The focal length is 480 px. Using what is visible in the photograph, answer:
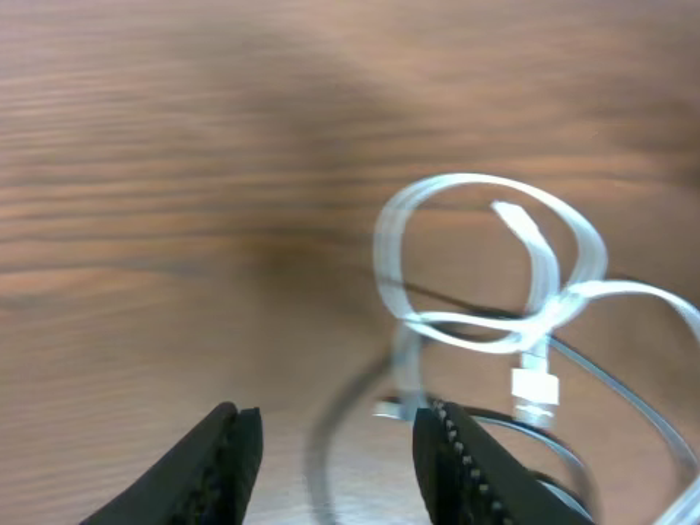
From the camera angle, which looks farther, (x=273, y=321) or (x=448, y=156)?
(x=448, y=156)

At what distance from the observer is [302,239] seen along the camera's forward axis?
0.255m

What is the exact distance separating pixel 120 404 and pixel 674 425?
278 mm

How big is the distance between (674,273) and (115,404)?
0.304 metres

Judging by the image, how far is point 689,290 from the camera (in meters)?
0.265

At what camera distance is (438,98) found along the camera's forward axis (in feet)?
0.940

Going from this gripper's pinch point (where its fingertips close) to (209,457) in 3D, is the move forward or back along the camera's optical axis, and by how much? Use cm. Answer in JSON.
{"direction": "back", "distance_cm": 2.0}

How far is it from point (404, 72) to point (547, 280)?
149mm

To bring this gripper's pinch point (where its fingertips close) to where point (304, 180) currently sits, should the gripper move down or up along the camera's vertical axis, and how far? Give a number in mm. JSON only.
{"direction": "up", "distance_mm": 80}

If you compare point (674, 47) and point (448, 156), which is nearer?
point (448, 156)

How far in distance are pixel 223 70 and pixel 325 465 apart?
228mm

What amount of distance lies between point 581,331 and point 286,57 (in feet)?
0.756

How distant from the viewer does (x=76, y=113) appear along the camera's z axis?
0.265 meters

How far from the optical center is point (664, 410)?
0.245 m

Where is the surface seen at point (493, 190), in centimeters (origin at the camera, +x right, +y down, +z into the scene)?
(8.2, -4.1, 27.2)

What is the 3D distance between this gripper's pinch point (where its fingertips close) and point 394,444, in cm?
14.7

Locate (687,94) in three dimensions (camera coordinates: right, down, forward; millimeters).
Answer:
(214, -107, 302)

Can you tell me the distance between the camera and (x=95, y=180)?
0.837 ft

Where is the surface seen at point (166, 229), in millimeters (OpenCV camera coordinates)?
(-98, -18, 251)

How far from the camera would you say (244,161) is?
10.44 inches

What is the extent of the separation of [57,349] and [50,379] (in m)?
0.015

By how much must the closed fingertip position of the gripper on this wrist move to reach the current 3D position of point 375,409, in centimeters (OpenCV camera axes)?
(1.6, 3.8, 13.9)

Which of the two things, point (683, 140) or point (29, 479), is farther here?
point (683, 140)

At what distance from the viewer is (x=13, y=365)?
22.6cm

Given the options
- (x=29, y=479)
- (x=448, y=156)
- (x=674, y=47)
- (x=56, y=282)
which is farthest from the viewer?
(x=674, y=47)

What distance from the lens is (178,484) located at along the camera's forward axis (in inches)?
2.51

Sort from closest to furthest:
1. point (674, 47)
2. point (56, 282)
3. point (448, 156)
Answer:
point (56, 282) < point (448, 156) < point (674, 47)
